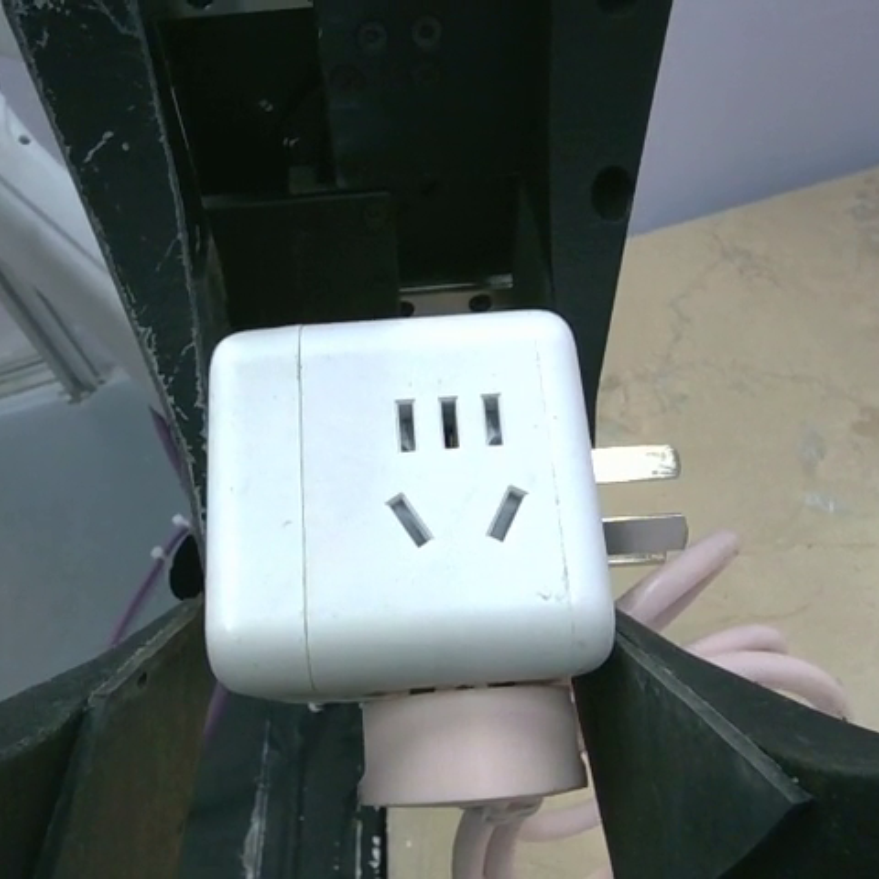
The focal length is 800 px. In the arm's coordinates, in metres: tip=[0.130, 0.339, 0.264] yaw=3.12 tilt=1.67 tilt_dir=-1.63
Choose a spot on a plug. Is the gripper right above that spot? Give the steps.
Plug: at (407, 568)
Going straight down, the gripper lands at: (392, 590)
Gap right in the image ≈ 0.012 m
Gap up in the image ≈ -0.023 m, after correcting for the viewing angle (in raw pixels, the point is above the landing spot)
Image right, in the arm's axes = (cos(yaw), sin(yaw)) = (cos(3.12), sin(3.12)) = (-1.000, 0.022)
Image up, in the arm's axes = (-sin(yaw), cos(yaw)) = (-0.022, -1.000)
Move = gap right × image right + gap up × image up = 0.012 × (-1.000, 0.022) + (-0.023) × (-0.022, -1.000) = (-0.011, 0.023) m
Goal = tip + move = (0.130, 0.339) + (-0.011, 0.023) = (0.119, 0.362) m
Distance to move = √((-0.011)² + 0.023²) = 0.025 m
Lined up (within 0.02 m)? 0.025 ≥ 0.02, so no
